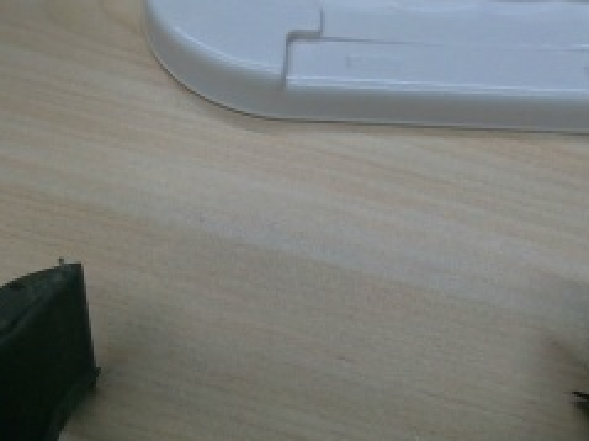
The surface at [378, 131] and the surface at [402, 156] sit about 0.9 centimeters from each other.
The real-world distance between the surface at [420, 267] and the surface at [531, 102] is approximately 4.5 centimeters.
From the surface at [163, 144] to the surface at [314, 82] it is 3.6 centimeters.
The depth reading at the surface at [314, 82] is 11.8 centimeters.
